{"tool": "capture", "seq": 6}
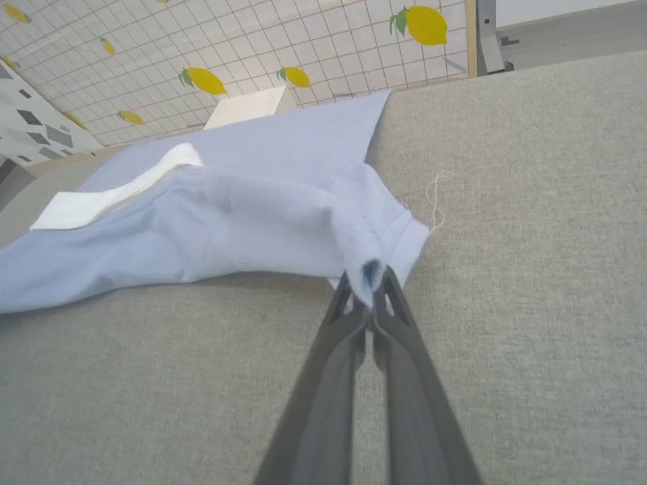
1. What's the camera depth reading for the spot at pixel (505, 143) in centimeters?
~23.5 centimeters
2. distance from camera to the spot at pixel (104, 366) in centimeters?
~26.1 centimeters
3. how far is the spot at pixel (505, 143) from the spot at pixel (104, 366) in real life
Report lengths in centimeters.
~34.4 centimeters
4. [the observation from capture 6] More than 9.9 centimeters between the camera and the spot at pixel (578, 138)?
yep
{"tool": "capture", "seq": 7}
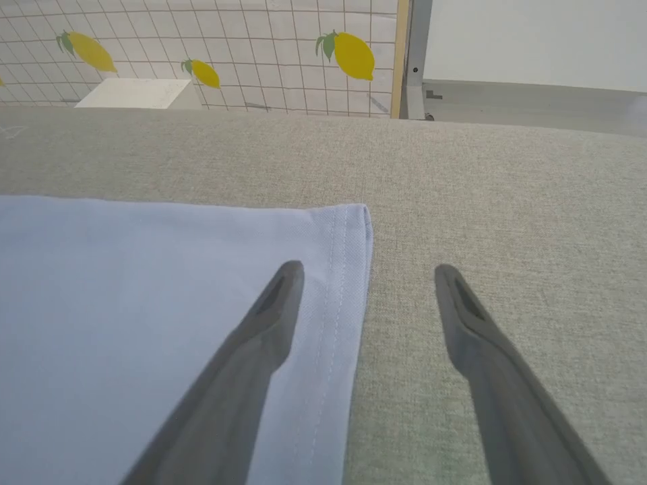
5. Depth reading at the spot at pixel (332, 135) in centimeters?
~24.7 centimeters
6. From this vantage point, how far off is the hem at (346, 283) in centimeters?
~15.3 centimeters
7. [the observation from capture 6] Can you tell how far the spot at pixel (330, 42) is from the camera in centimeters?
~76.9 centimeters
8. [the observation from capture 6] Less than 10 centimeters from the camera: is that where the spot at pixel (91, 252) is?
nope
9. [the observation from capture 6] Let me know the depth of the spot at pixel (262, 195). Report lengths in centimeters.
~17.7 centimeters
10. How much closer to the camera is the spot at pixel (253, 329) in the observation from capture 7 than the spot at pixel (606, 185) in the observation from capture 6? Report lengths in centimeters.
10.6 centimeters
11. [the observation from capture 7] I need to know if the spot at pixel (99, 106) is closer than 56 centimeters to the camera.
nope
